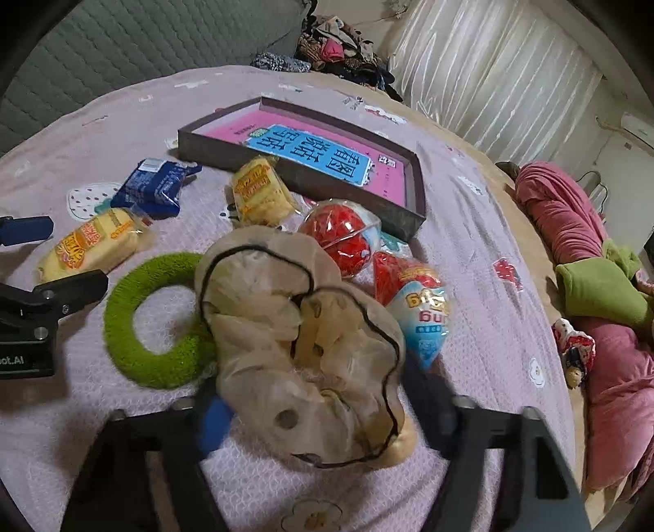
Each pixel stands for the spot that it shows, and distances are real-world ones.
- the spot at pixel column 516, row 204 ↔ the spot at pixel column 431, row 350 distance: 884 mm
- farther from viewpoint the spot at pixel column 273, row 455 vs the red-and-blue egg packet at column 420, row 307: the red-and-blue egg packet at column 420, row 307
- larger camera distance the beige scrunchie at column 303, row 340 or the red ball packet at column 343, row 237: the red ball packet
